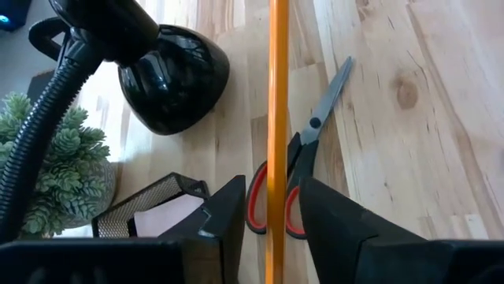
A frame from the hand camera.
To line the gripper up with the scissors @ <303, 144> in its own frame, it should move 3.8 cm to the right and 3.1 cm down.
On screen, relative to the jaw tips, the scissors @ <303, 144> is higher.
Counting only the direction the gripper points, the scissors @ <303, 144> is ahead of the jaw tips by 14.0 cm.
